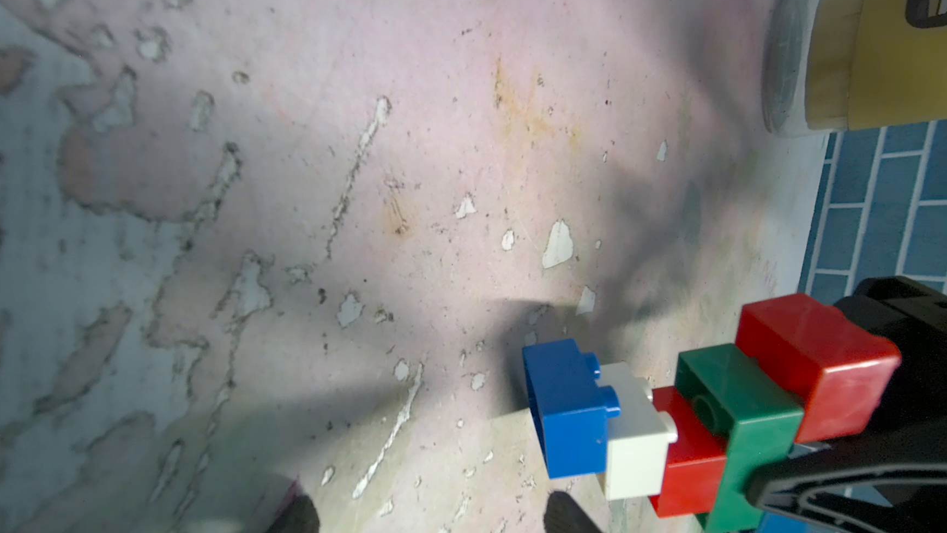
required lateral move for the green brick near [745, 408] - Right
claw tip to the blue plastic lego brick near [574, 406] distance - 49 mm
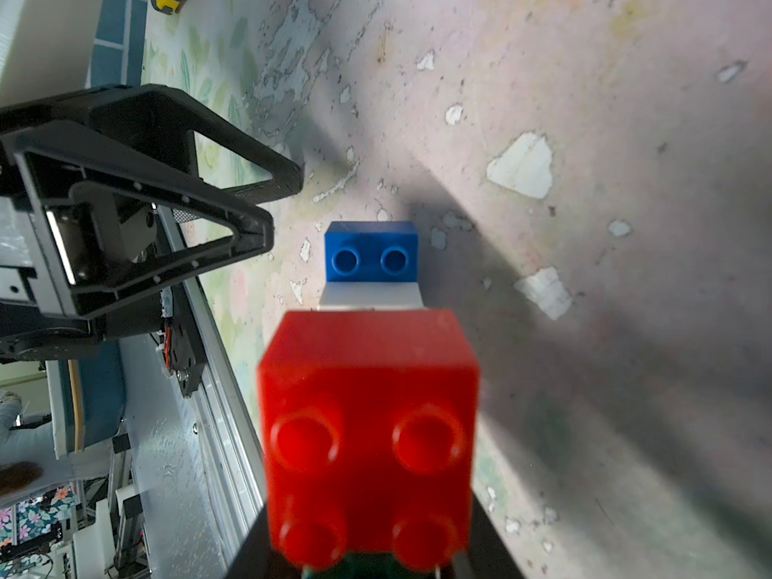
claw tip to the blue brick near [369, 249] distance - 61 mm
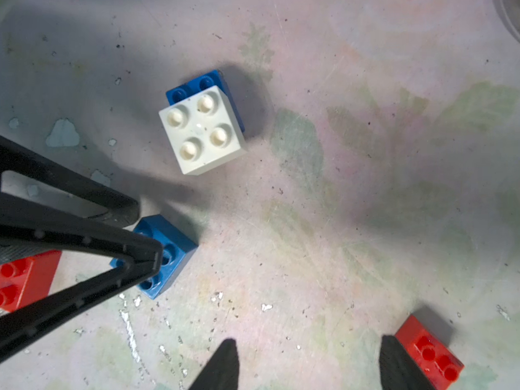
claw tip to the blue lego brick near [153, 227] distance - 111 mm
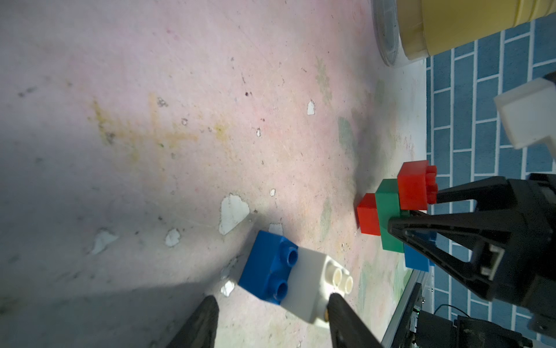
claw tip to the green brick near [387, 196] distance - 141 mm
